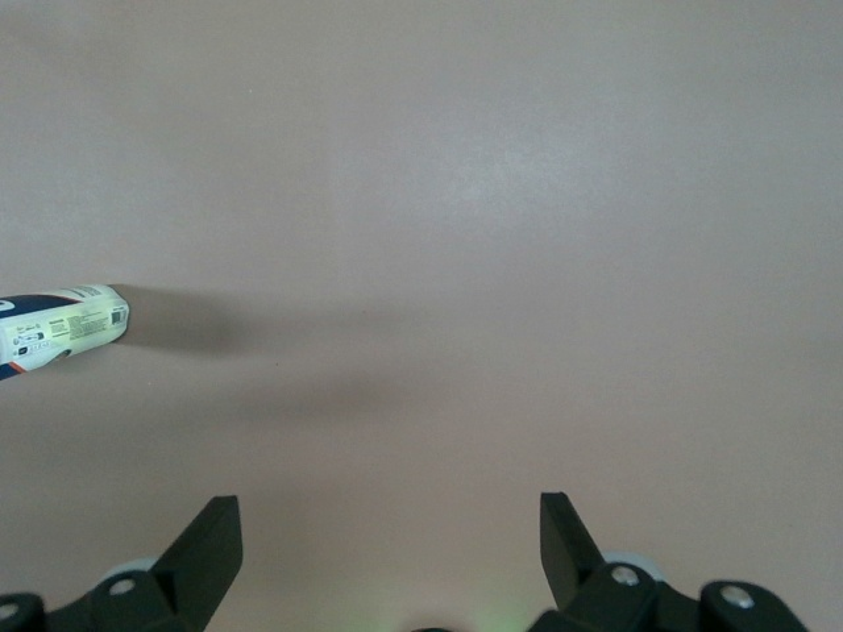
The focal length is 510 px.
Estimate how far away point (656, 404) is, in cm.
65.1
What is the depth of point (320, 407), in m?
0.649
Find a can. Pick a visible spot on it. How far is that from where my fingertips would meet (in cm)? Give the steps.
Where the fingertips would meet: at (390, 503), depth ≈ 16.4 cm
Can: at (62, 327), depth ≈ 50.5 cm
Ahead = object depth - fingertip depth = 50.5 - 16.4 = 34.1 cm
Right of the fingertips ≈ -35.1 cm
Down from the fingertips ≈ -5.1 cm
Straight-line distance = √(ahead² + right² + down²) = √(34.1² + (-35.1)² + (-5.1)²) = 49.2 cm
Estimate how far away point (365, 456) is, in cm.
66.0
